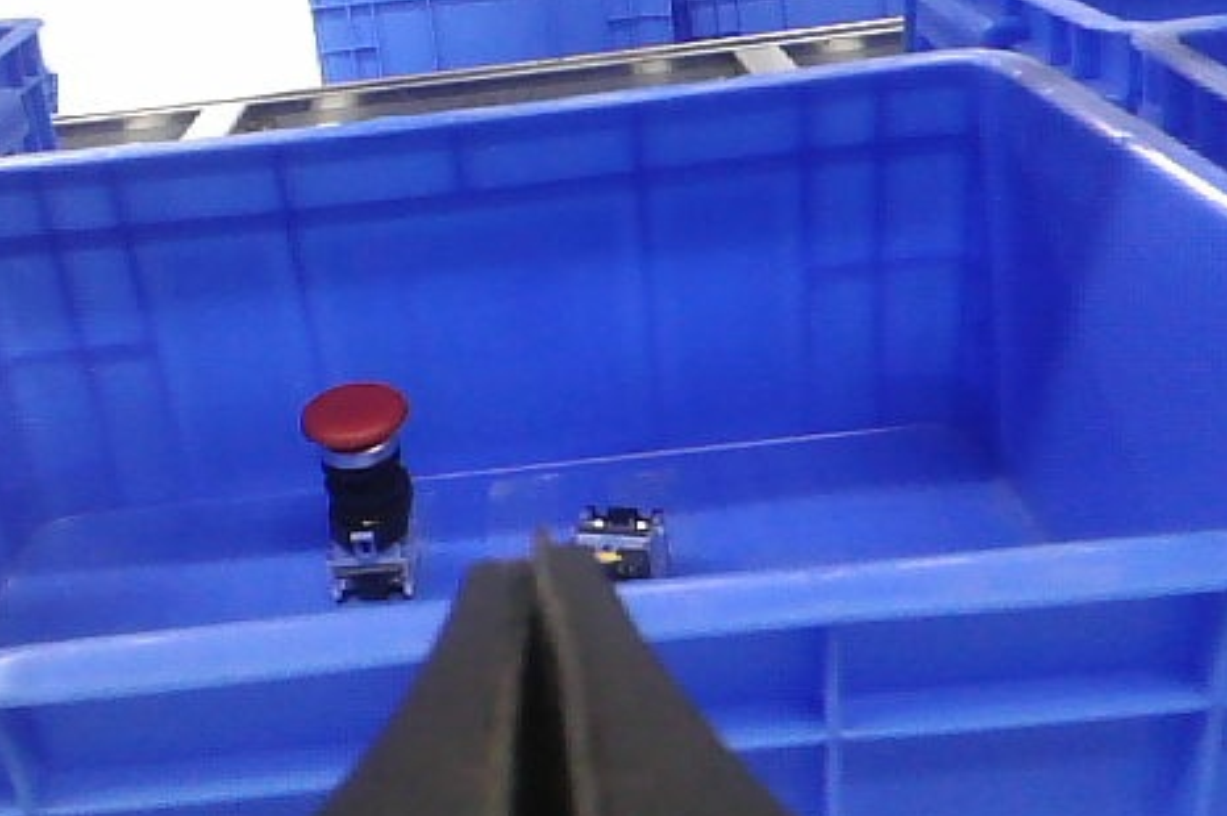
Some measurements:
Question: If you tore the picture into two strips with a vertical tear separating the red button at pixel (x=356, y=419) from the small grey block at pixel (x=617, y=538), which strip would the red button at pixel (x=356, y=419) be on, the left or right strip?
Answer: left

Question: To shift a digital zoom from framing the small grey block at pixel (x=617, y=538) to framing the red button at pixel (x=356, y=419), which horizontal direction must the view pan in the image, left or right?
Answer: left

